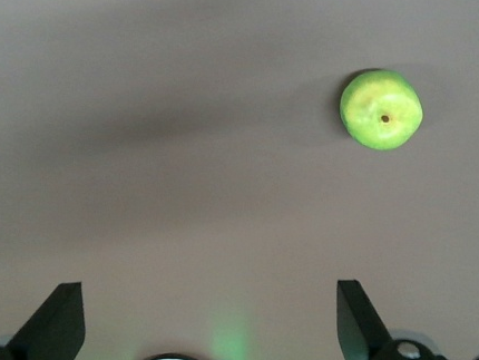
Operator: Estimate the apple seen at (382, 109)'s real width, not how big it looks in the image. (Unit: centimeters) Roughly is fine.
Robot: 8 centimeters
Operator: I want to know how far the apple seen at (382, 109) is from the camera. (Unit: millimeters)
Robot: 426 millimeters
